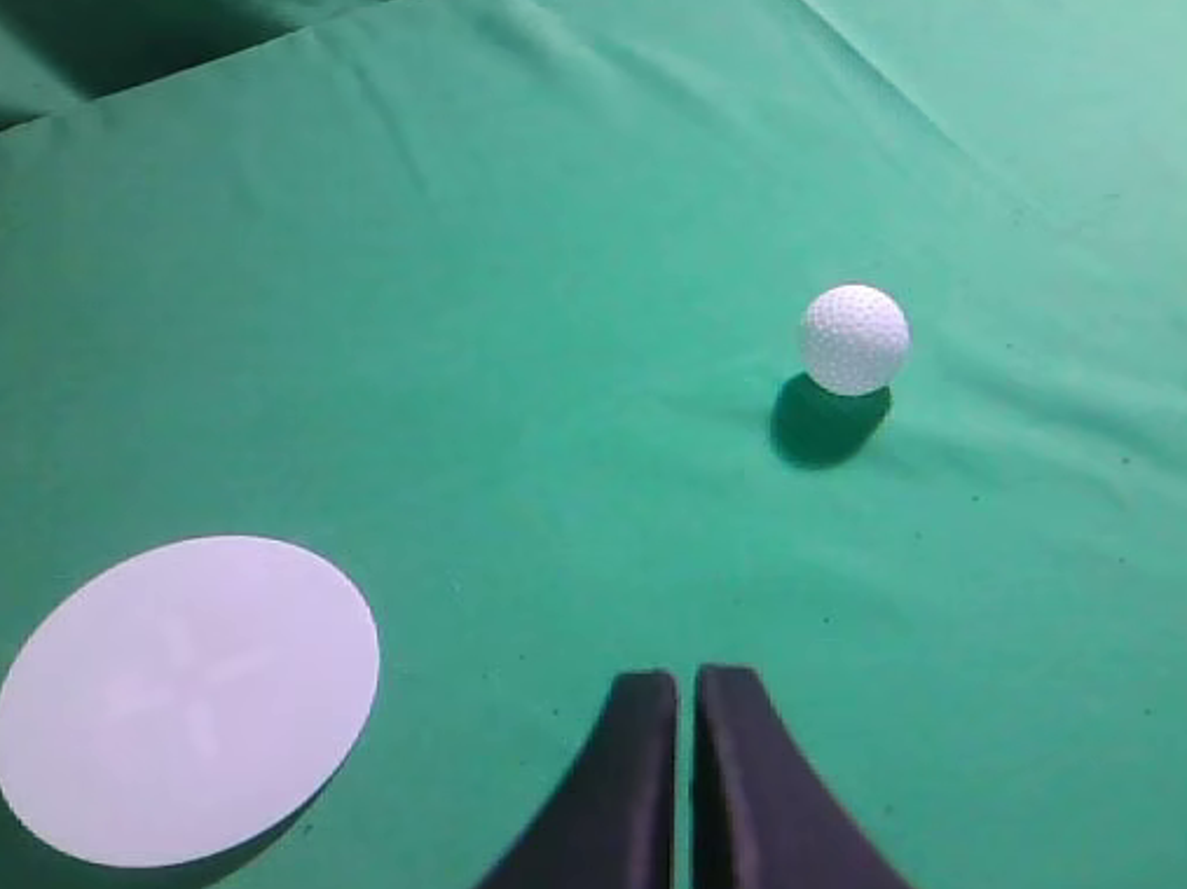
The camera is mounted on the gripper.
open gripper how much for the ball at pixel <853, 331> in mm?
38 millimeters

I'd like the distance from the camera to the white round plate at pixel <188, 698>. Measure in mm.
374 millimeters

